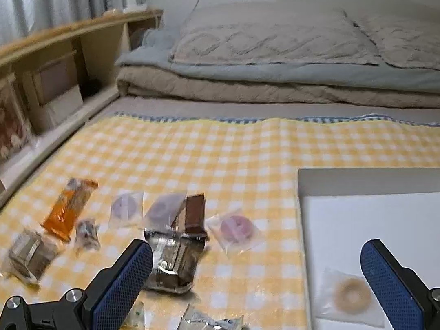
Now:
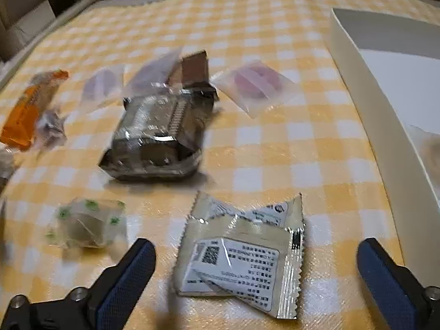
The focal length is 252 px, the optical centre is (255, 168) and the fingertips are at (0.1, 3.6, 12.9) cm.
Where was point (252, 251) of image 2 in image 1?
out of view
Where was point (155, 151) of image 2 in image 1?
[165, 278]
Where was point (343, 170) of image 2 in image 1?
[278, 300]
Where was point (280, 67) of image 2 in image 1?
[254, 216]
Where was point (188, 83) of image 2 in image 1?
[188, 225]
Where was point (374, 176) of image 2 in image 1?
[299, 304]
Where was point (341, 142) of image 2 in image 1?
[282, 281]
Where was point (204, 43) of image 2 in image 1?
[204, 183]
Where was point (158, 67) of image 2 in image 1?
[168, 205]
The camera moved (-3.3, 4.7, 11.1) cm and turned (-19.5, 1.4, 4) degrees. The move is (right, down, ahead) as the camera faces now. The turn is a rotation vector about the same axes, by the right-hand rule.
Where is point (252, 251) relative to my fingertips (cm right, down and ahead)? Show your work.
In image 1: out of view, so can't triangulate
Depth ≈ 11.2 cm
Right of the camera = (x - centre x) * depth / focal length = (252 - 255) * 11.2 / 252 = -0.1 cm
Down from the camera = (y - centre y) * depth / focal length = (251 - 168) * 11.2 / 252 = 3.7 cm
From the fingertips = (right, down, depth) - fingertips = (-0.1, 3.7, 11.2) - (0.1, 3.6, 12.9) = (-0.2, 0.1, -1.7) cm
Between the fingers? yes
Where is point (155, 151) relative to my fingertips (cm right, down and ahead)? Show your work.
In image 1: (165, 278)
Lens distortion: too large to triangulate
Depth ≈ 14.6 cm
Right of the camera ≈ -6.1 cm
Down from the camera ≈ -1.0 cm
From the fingertips = (right, down, depth) - fingertips = (-6.1, -1.0, 14.6) - (0.1, 3.6, 12.9) = (-6.2, -4.6, 1.7) cm
Between the fingers? no
